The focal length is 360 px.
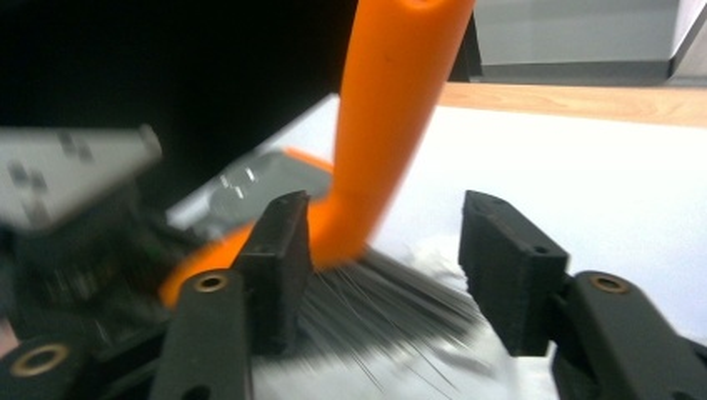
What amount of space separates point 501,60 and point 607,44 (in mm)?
470

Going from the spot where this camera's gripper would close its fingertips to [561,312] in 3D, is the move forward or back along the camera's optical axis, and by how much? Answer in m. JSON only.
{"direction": "back", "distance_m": 0.041}

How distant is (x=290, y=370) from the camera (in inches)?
10.32

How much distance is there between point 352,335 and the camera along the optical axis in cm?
26.3

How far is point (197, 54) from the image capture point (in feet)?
1.96

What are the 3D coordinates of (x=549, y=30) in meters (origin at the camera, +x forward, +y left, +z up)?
(1.671, -0.919, 0.792)

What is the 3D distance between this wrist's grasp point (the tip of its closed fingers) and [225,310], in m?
0.06

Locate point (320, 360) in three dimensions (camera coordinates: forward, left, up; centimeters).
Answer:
(25.9, 2.2, -11.5)

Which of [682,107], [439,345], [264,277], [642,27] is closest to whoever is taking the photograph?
[264,277]

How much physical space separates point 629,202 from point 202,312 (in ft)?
1.00

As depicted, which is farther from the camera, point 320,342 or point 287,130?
point 287,130

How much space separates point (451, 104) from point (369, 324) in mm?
345

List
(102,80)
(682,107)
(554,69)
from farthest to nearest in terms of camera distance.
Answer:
(554,69), (102,80), (682,107)

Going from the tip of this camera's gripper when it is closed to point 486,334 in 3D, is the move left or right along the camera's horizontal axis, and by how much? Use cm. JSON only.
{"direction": "right", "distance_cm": 7.3}

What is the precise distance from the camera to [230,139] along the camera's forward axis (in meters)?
0.66

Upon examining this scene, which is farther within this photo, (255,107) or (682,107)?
(255,107)

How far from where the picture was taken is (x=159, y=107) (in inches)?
22.49

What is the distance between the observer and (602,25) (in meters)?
1.54

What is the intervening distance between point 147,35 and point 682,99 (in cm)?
67.7

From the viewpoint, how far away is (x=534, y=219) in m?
0.28

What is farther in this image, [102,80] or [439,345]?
[102,80]

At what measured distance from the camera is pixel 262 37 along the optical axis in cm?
67.2

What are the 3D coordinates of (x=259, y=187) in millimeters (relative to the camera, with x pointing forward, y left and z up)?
(491, 125, 18)

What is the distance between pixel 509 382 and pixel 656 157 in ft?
0.73

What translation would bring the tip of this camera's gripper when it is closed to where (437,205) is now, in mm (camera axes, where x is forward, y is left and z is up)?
(224, -71, 4)

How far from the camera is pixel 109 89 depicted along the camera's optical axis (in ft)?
1.71

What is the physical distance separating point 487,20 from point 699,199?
6.086 ft
